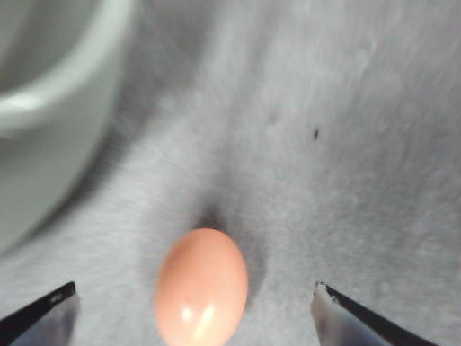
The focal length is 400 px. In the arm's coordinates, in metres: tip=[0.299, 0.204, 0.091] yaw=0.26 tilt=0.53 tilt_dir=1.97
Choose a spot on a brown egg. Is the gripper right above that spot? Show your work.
Brown egg: pixel (202, 282)
Going straight down, the gripper lands at: (202, 289)
Error right in the image: about 0.000 m
Error up in the image: about 0.003 m
Image right, in the arm's axes = (cos(yaw), sin(yaw)) = (cos(0.26), sin(0.26)) = (0.966, 0.257)
Image up, in the arm's axes = (-sin(yaw), cos(yaw)) = (-0.257, 0.966)
Move = error right * image right + error up * image up = 0.000 * (0.966, 0.257) + 0.003 * (-0.257, 0.966) = (-0.001, 0.003) m
Target = tip + move = (0.299, 0.204) + (-0.001, 0.003) = (0.298, 0.207) m
Distance to move = sqrt((-0.001)^2 + 0.003^2) = 0.003 m
Lined up (within 0.02 m)? 0.003 < 0.02, so yes
